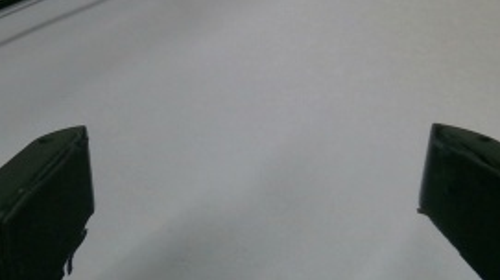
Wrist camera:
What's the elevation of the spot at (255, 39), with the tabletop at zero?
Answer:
About 0 millimetres.
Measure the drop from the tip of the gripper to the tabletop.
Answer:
About 41 millimetres.
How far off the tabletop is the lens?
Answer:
About 136 millimetres.
